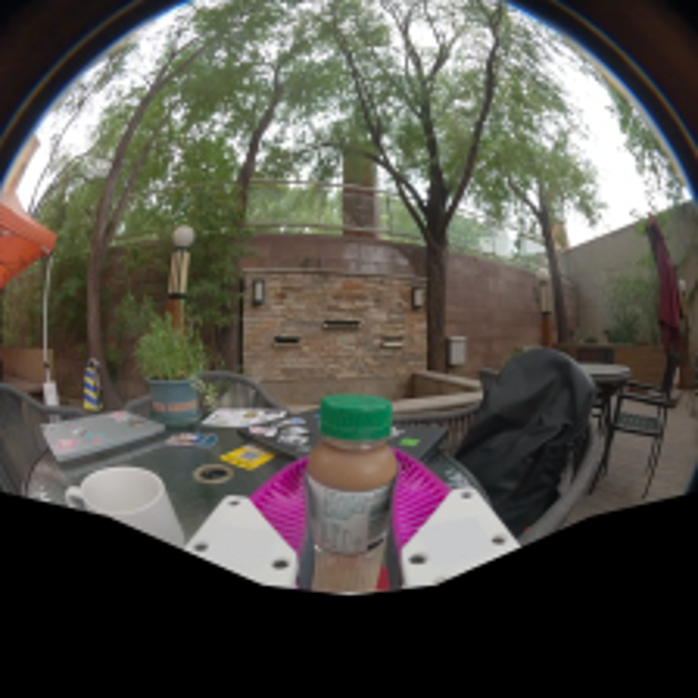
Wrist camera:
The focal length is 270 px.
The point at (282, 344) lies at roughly 12 feet from the camera.
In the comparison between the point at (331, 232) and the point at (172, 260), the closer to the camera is the point at (172, 260).
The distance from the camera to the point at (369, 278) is 13 feet.
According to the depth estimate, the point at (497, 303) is 16 feet from the camera.
